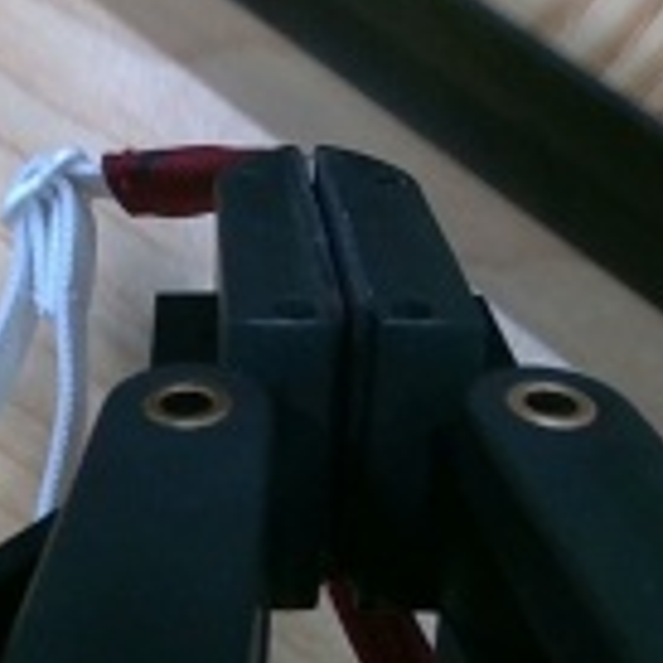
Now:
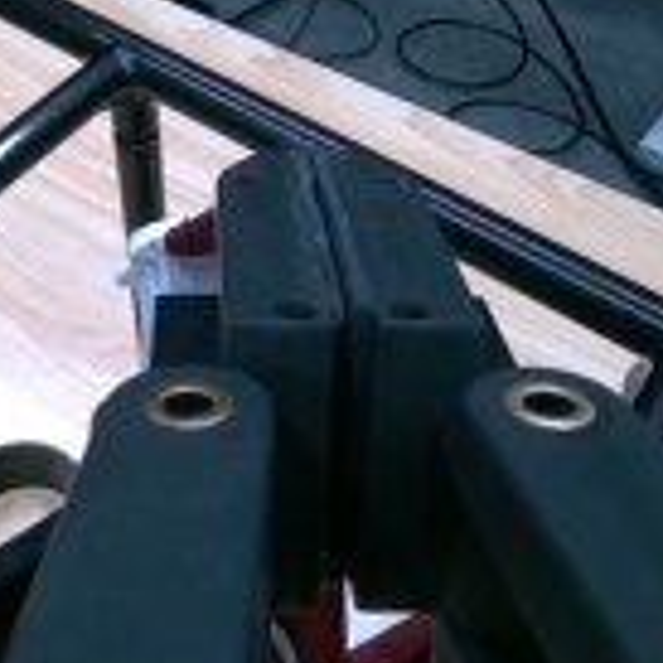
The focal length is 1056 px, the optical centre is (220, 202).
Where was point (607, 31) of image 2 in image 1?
out of view
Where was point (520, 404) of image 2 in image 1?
on the gripper
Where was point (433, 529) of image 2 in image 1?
on the gripper
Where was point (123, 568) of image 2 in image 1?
on the gripper
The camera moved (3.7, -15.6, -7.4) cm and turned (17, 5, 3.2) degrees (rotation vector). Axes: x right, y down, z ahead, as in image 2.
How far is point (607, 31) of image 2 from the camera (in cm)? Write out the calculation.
Same point in image 1: out of view, so can't triangulate
Estimated depth ≈ 156.7 cm
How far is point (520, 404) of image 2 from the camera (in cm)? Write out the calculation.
Same point in image 1: it moves with the camera, so can't triangulate
Estimated depth ≈ 7.2 cm
